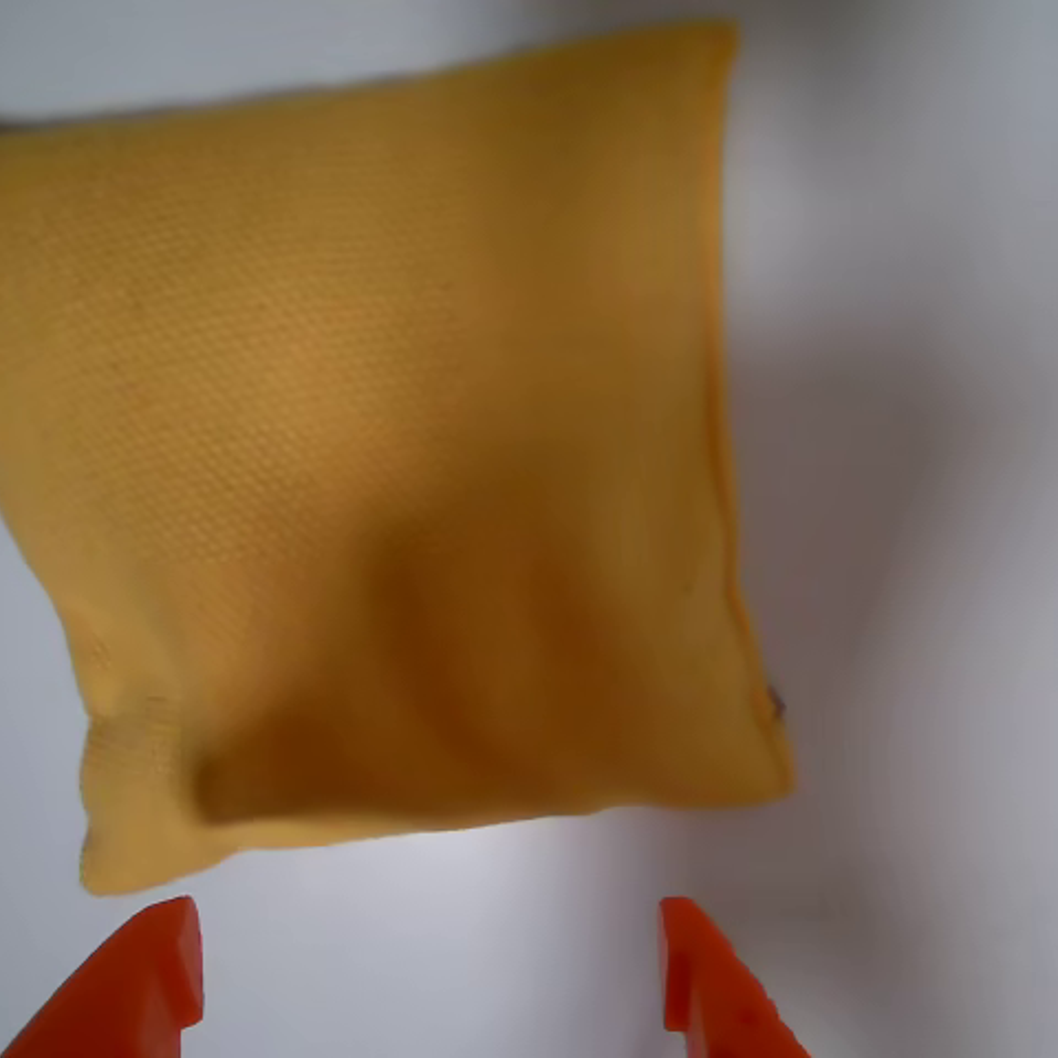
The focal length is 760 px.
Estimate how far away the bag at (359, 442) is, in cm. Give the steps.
Real span ≈ 9.7 cm
Edges: (310, 95), (414, 831)
Span in the image = √((414 - 310)² + (831 - 95)²) = 743 px
Depth = focal length · real span / span in the image = 760 · 9.7 / 743 = 9.9 cm
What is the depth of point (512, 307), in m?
0.094
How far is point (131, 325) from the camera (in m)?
0.087
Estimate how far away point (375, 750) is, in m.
0.106
